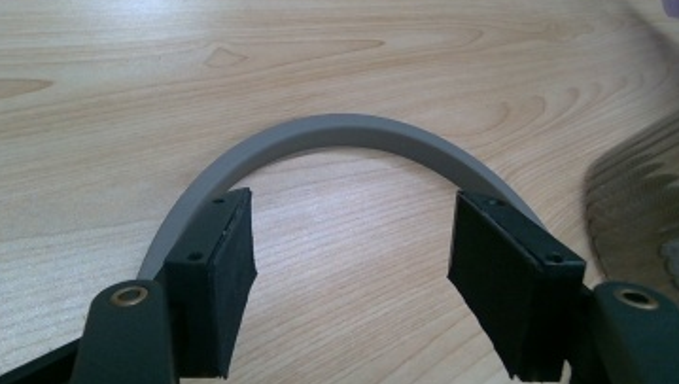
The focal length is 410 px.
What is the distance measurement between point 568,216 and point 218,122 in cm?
21.0

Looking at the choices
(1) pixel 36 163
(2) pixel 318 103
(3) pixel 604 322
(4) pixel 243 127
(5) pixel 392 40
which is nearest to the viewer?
(3) pixel 604 322

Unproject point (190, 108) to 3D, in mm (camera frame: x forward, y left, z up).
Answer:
(174, 65, 36)

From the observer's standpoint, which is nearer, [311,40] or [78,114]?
[78,114]

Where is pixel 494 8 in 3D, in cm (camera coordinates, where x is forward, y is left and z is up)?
(32.9, -12.1, 14.4)

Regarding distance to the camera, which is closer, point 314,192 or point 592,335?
point 592,335

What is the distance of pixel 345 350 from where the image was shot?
15.7cm

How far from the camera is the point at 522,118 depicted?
0.913 ft

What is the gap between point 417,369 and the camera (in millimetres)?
166

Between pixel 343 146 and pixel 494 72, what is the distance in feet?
0.487

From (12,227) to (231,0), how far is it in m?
0.149

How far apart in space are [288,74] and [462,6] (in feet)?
0.571

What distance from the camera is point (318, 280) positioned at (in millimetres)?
165

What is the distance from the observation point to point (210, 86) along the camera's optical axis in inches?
7.23

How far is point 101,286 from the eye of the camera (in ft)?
0.430

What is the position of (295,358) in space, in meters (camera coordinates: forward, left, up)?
(0.148, 0.016, -0.061)

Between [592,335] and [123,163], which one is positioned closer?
[592,335]

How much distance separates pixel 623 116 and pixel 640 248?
0.159 metres

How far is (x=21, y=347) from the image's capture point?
0.379 ft

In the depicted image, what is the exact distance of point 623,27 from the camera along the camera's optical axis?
42.4cm

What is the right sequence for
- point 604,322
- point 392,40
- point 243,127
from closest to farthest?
point 604,322 < point 243,127 < point 392,40

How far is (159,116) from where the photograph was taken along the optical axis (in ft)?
0.547

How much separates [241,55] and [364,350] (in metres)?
0.146
